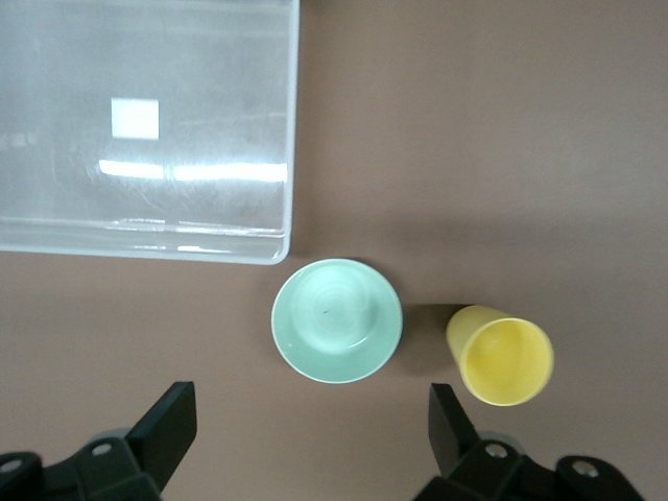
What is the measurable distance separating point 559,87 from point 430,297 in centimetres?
23.7

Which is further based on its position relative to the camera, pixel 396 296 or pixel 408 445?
pixel 408 445

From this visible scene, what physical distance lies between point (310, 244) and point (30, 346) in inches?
12.29

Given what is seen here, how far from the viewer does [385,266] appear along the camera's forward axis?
16.09 inches

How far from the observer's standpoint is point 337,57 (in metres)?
0.379

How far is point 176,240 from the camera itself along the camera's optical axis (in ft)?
1.257

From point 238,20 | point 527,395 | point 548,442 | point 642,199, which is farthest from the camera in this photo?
point 548,442

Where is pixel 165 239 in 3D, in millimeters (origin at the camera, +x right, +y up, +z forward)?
(-162, 15, 380)

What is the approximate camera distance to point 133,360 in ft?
1.383

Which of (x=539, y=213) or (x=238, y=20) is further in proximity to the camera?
(x=539, y=213)

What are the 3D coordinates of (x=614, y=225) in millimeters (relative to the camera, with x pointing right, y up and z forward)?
(277, 29, 402)

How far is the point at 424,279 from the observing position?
41.1cm

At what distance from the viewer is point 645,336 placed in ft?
1.372

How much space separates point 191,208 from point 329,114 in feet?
0.535

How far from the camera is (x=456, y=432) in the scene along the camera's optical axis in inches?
4.55

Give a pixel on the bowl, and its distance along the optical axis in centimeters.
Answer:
(336, 320), 41.7 centimeters

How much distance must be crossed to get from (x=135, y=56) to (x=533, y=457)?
22.81 inches

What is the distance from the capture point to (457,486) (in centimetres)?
8.5
